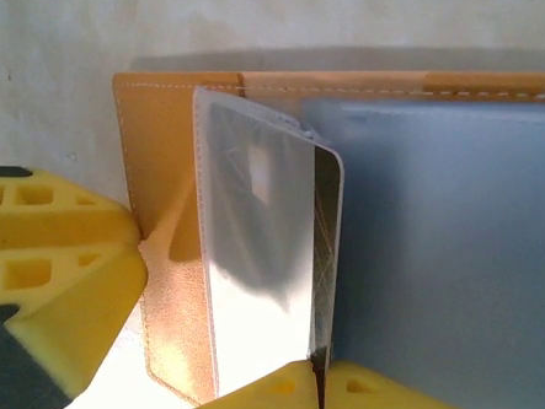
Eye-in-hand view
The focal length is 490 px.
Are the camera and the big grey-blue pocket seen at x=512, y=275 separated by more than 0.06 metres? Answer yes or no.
Yes.
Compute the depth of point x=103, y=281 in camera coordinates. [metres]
0.133 metres.
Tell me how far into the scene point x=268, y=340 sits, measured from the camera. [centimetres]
12.5 centimetres.
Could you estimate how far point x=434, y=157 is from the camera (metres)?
0.088 metres.
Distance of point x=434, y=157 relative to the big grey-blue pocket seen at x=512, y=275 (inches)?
1.0 inches.
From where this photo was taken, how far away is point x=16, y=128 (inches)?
8.7 inches.
